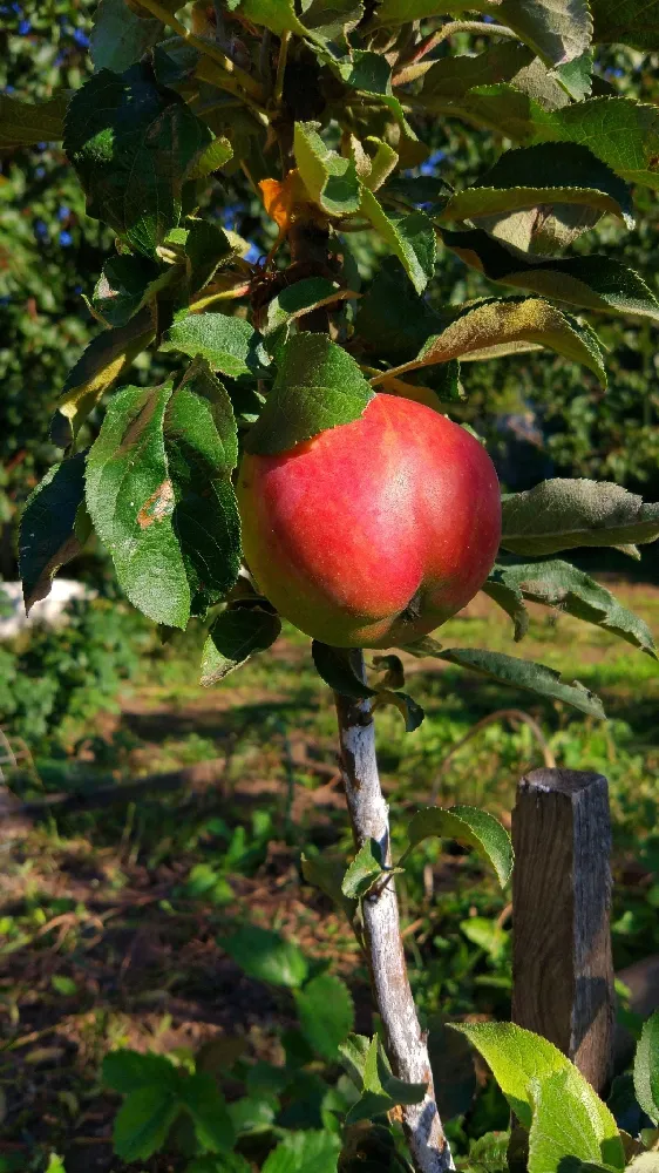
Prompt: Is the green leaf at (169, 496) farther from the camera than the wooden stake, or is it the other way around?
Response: wooden stake

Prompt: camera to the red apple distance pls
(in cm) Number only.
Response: 41.0

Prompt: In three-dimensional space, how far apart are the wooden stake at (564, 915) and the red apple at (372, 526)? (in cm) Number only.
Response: 28.4

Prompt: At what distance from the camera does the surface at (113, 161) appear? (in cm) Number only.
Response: 40.4

